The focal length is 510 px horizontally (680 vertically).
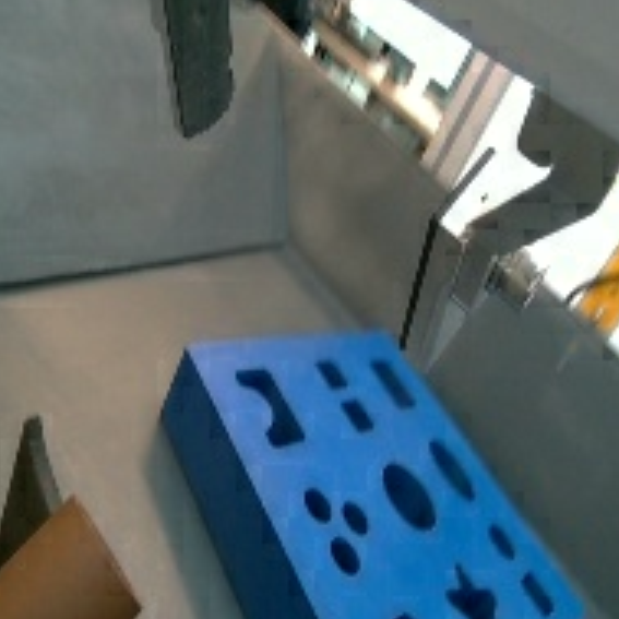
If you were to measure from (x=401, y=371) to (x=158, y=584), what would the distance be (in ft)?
0.84

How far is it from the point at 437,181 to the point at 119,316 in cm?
35.0

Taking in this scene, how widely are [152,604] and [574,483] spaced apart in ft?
1.34

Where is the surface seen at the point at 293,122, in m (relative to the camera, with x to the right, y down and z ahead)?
(-0.020, -0.171, 0.624)

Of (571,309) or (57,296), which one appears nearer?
(57,296)

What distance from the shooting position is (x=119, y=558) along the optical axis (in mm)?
270

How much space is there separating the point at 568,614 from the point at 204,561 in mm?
258

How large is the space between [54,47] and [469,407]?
0.46 metres

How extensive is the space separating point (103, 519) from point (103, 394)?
73 millimetres

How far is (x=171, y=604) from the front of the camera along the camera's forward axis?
0.27 meters

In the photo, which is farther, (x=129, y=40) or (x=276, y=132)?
(x=276, y=132)

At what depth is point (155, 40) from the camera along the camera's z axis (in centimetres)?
46.6

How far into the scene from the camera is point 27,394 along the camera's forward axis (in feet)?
0.99

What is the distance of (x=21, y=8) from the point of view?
14.15 inches

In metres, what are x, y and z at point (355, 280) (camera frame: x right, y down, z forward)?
(0.052, -0.025, 0.591)

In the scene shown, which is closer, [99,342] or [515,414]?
[99,342]

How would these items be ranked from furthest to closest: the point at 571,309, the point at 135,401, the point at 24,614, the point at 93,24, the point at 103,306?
the point at 571,309, the point at 93,24, the point at 103,306, the point at 135,401, the point at 24,614

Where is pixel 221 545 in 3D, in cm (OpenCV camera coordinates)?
(-5.3, 10.6, 30.3)

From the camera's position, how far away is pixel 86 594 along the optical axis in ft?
0.52

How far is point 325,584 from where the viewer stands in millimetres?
267

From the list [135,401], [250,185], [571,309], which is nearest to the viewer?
[135,401]

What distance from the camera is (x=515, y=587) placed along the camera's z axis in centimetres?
35.4

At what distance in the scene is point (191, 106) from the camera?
6.21 inches
